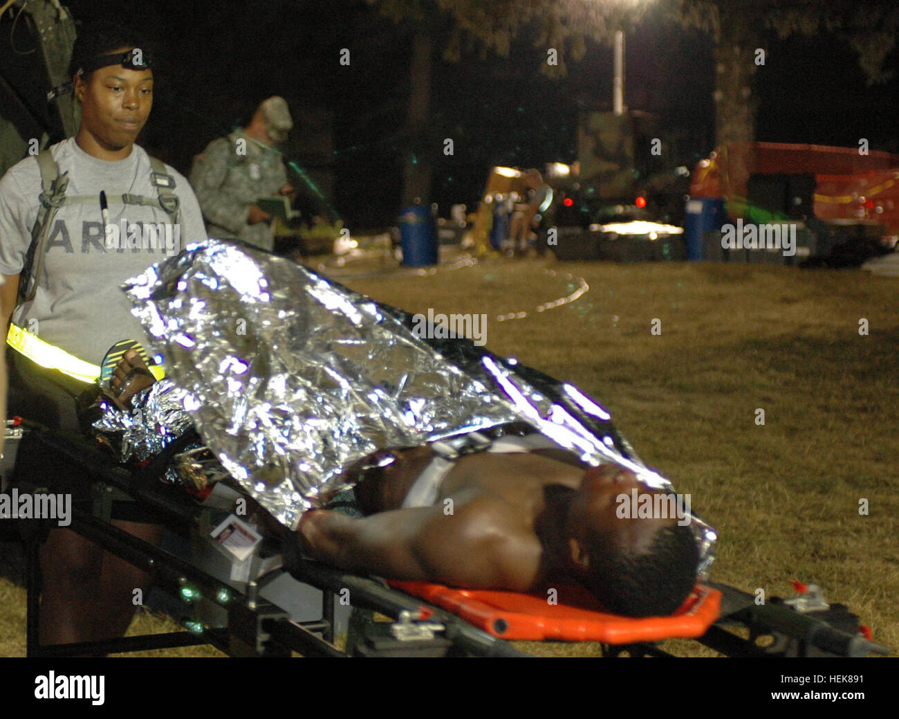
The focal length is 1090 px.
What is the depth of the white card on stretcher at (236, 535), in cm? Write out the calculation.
Edges: (216, 526), (253, 554)
Actual size ~ 11.8 cm
Size in the image = sqrt((253 - 216)**2 + (554 - 526)**2) = 46 px
Distance from the camera = focal length * actual size / size in the image = 1090 * 11.8 / 46 = 279.6 cm
